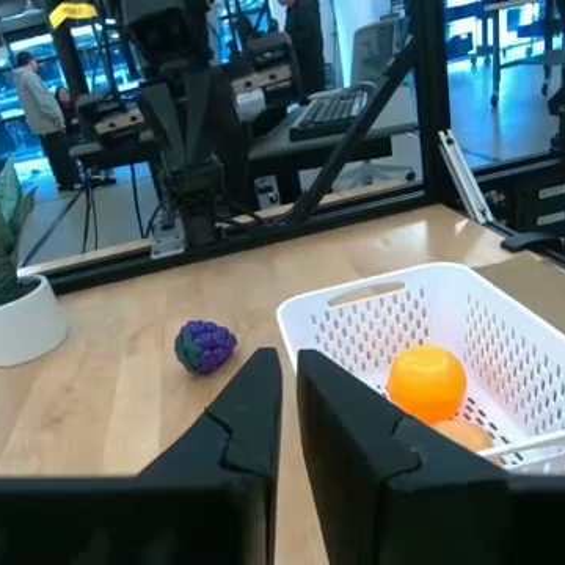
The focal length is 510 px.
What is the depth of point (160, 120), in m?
0.394
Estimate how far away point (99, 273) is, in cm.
74.7
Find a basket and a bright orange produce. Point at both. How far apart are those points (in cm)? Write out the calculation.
Basket: pixel (550, 400), depth ≈ 29.6 cm
Bright orange produce: pixel (427, 382), depth ≈ 34.2 cm
Gap in the image plane ≈ 5.6 cm
Depth gap = 34.2 - 29.6 = 4.6 cm
Distance = √(gap in the image plane² + depth gap²) = √(5.6² + 4.6²) = 7.2 cm
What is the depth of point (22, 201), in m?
0.589
